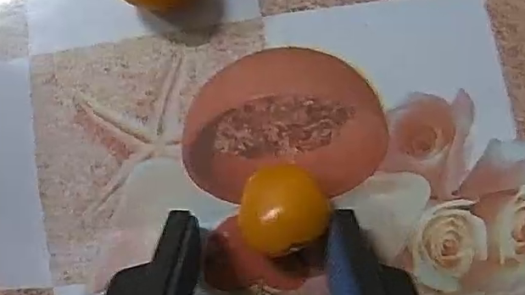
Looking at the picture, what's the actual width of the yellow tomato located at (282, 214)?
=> 0.021 m
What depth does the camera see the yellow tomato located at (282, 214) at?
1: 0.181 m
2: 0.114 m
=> 2
